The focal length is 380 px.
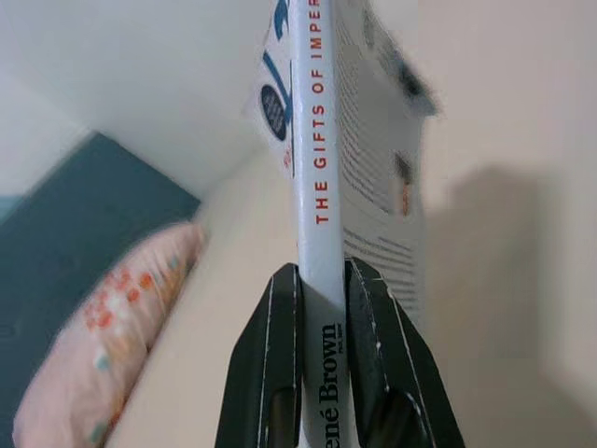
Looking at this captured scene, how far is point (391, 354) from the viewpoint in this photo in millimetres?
70

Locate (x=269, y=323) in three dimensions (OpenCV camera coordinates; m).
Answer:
(-0.006, 0.020, 0.076)

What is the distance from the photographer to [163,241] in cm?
93.1

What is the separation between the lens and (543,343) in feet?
0.683

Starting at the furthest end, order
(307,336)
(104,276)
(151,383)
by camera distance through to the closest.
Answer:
(104,276) → (151,383) → (307,336)

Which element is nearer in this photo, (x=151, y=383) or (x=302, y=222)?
(x=302, y=222)

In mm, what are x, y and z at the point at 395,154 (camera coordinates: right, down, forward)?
(49, -35, 197)

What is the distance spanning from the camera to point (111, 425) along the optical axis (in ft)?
2.505

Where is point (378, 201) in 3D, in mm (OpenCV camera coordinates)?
(34, -9, 166)

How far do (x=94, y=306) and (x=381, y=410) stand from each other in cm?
91.7

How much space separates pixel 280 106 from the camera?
6.07 inches

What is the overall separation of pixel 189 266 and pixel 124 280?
0.482 feet

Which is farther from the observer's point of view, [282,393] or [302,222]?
[302,222]

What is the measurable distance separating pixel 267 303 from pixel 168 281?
2.884 feet

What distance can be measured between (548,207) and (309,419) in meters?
0.252

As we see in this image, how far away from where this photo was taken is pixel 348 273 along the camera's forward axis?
98mm

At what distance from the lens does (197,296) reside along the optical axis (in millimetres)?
837

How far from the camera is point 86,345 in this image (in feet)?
2.655

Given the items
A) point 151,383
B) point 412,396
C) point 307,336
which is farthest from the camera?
point 151,383

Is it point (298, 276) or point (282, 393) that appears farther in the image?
point (298, 276)

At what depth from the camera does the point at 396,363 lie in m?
0.068

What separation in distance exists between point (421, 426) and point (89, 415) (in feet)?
2.973
